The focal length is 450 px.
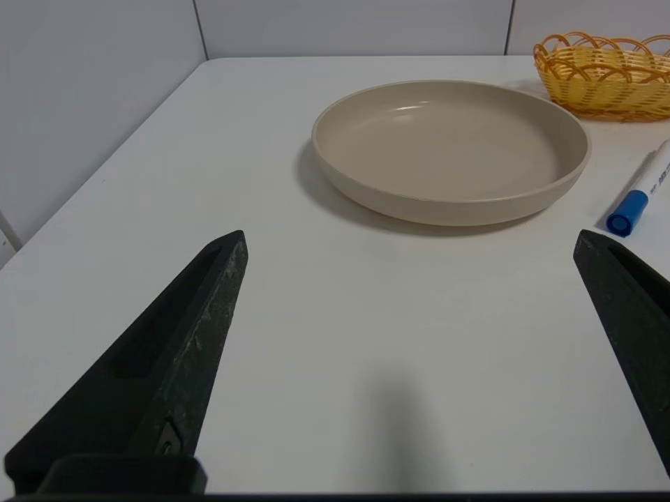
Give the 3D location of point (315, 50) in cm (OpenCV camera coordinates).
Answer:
(-2.5, -27.5, 61.6)

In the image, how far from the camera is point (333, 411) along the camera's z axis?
0.204m

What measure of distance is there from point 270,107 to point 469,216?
0.283 metres

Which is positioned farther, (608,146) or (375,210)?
(608,146)

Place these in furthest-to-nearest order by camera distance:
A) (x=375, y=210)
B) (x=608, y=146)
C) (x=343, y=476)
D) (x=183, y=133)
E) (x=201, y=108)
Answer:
1. (x=201, y=108)
2. (x=183, y=133)
3. (x=608, y=146)
4. (x=375, y=210)
5. (x=343, y=476)

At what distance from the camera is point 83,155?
383 millimetres

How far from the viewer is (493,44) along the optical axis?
1.889ft

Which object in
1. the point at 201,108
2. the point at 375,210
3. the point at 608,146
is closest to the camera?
the point at 375,210

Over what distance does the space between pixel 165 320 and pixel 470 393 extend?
158 millimetres

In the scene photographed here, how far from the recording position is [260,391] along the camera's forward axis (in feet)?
0.707

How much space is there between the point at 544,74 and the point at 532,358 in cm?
31.6

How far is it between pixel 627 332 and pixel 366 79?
49.1cm

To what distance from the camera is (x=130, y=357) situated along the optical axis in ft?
0.265

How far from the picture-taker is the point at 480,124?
1.308 feet

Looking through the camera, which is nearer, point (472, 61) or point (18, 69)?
point (18, 69)

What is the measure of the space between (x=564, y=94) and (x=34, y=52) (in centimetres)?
43.7

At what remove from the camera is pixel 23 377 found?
0.232m

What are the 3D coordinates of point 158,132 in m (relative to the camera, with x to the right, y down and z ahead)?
(-0.166, -0.113, 0.440)

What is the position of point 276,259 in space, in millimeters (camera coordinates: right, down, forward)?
(-36, 5, 287)

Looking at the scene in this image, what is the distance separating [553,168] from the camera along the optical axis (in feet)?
1.099

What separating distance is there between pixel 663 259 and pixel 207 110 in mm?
424

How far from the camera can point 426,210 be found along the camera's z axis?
0.895 ft

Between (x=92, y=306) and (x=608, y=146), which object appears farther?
(x=608, y=146)
